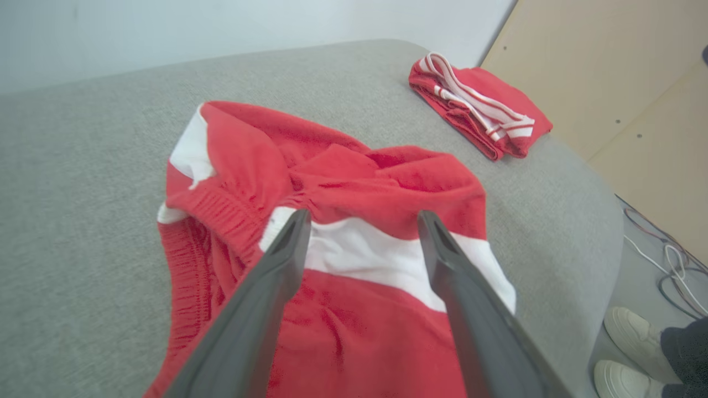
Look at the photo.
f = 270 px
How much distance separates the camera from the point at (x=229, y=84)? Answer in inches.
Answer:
Around 10.6 in.
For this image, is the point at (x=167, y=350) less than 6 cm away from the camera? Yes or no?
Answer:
no
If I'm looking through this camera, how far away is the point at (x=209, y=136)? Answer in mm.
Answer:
It's roughly 144 mm from the lens.
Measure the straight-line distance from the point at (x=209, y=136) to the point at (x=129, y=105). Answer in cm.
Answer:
About 14.0 cm.
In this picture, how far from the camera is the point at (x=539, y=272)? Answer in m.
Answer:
That's 0.237 m.
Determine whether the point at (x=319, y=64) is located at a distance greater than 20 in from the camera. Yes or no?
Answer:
no
